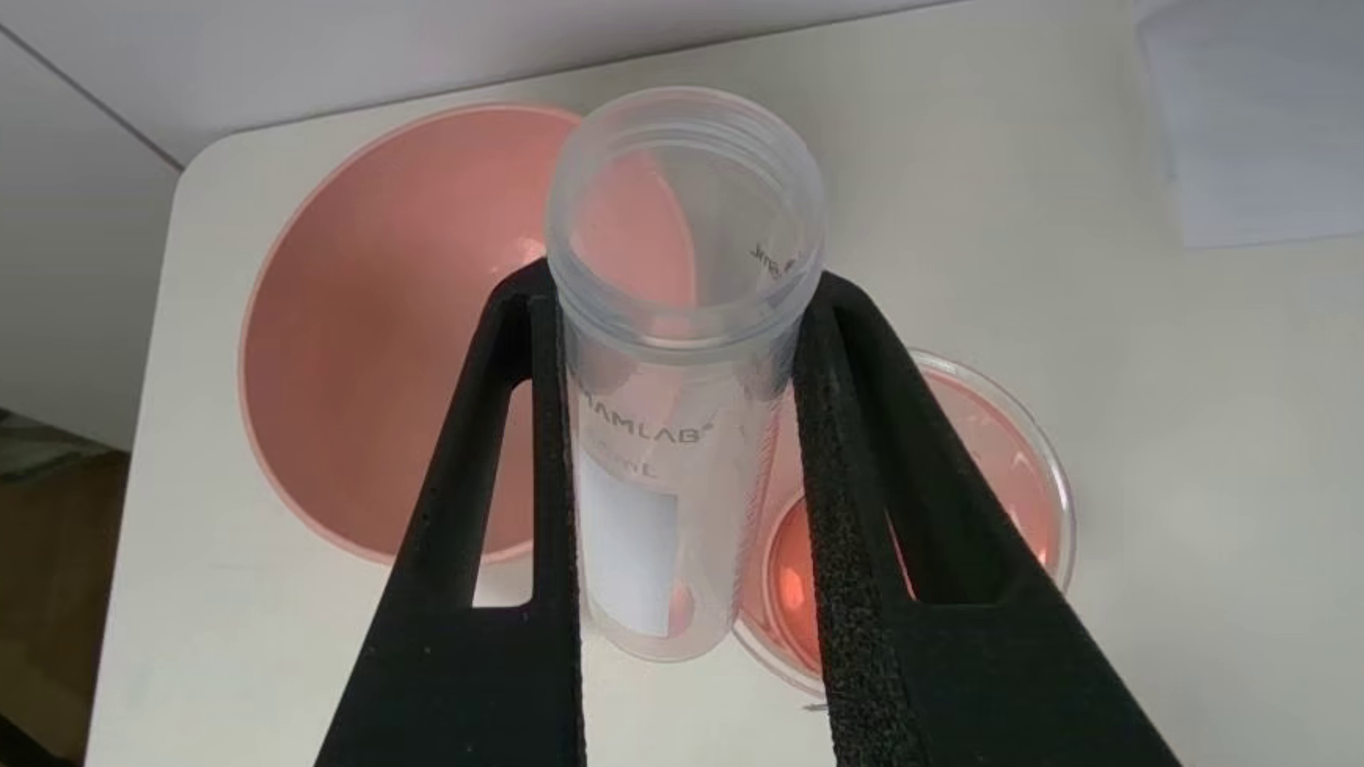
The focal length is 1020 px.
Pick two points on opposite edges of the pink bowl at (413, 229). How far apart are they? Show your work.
Real size ~ 14.0 cm
Edge pixels: (284, 499), (479, 105)
Size in pixels = sqrt((479 - 284)**2 + (499 - 105)**2) = 440 px
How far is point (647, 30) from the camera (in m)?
0.40
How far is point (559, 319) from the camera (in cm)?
11.9
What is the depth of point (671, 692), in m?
0.32
